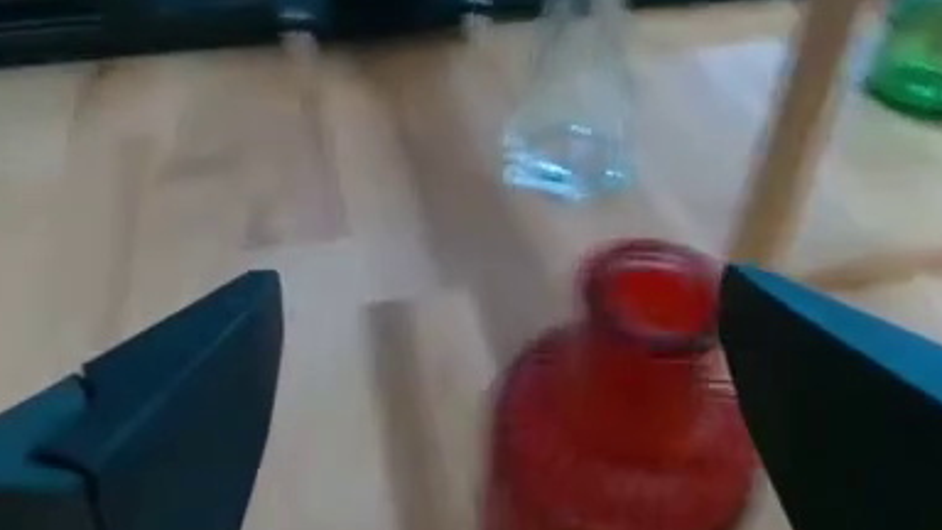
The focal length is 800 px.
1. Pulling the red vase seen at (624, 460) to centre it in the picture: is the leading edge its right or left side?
Left.
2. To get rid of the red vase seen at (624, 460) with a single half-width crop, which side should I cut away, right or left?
Right.
